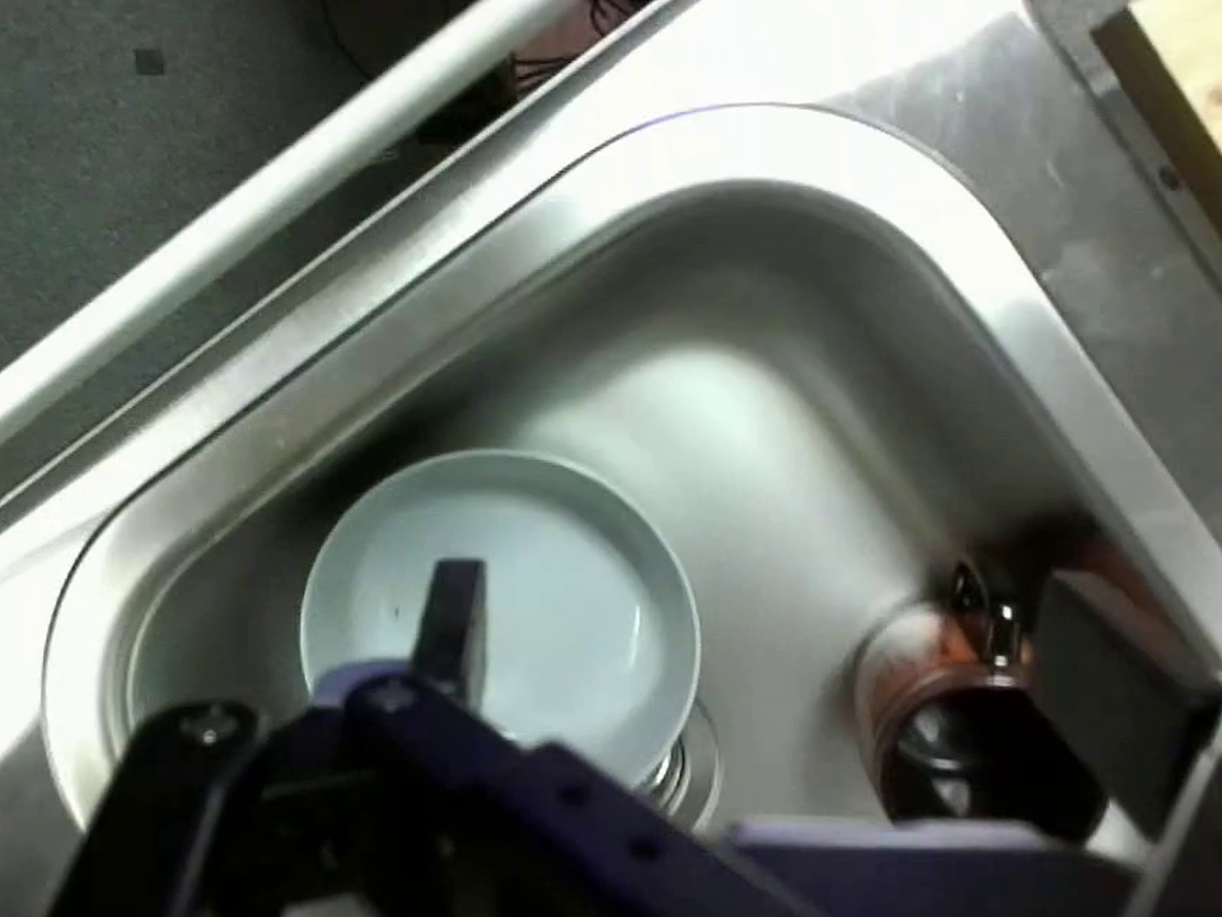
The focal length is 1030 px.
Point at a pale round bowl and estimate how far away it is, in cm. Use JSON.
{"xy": [541, 589], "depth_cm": 51.2}
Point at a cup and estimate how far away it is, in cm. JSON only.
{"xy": [927, 701], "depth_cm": 43.3}
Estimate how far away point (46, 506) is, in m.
0.377
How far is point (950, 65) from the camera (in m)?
0.335
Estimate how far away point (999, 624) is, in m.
0.459
